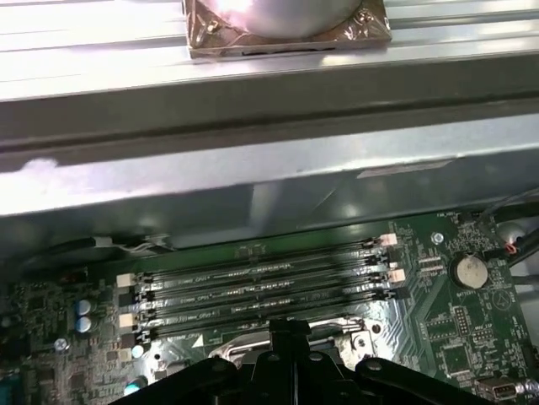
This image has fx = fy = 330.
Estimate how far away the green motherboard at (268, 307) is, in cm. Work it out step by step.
Actual size ≈ 30.9 cm
Opposite edges: (5, 309), (519, 307)
Size in the image = √((519 - 5)² + (309 - 307)²) = 514 px
Depth = focal length · actual size / size in the image = 330 · 30.9 / 514 = 19.8 cm
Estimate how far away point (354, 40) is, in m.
0.260
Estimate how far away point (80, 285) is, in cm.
19.2
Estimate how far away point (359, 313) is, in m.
0.200
